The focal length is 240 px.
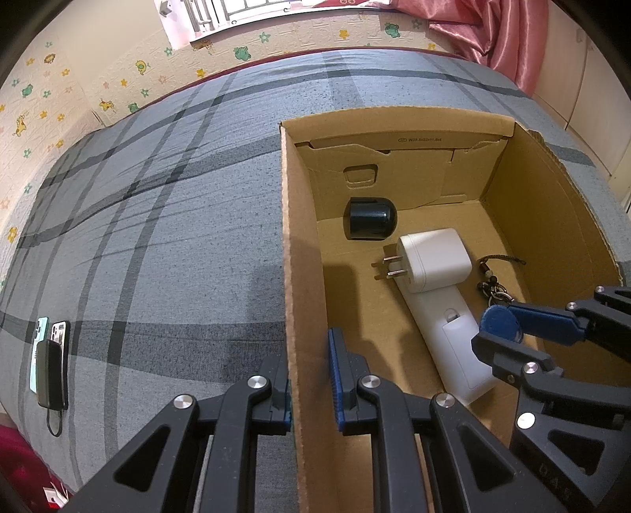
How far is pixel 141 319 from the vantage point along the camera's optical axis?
22.1 centimetres

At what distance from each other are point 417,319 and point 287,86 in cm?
55.0

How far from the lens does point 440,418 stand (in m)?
0.057

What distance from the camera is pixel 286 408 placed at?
0.233ft

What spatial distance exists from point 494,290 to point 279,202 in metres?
0.239

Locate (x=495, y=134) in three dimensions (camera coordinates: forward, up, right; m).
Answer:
(0.145, 0.126, 0.167)

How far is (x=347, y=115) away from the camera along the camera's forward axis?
5.83 inches

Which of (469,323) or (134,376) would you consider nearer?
(469,323)

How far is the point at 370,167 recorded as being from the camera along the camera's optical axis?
0.190 meters

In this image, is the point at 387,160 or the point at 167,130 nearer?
the point at 387,160

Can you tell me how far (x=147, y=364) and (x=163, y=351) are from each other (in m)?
0.027

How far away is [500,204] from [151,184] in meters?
0.522

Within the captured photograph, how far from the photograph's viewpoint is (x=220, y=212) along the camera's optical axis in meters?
0.275

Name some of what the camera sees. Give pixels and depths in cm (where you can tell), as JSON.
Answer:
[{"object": "grey plaid bed cover", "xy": [158, 221], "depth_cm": 29.3}, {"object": "dark power bank", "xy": [49, 363]}]

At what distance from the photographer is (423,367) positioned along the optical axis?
0.165 m

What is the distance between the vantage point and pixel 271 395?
7.5 centimetres

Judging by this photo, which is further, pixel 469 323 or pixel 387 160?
pixel 387 160

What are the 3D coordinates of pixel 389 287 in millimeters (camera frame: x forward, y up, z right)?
(199, -13, 67)
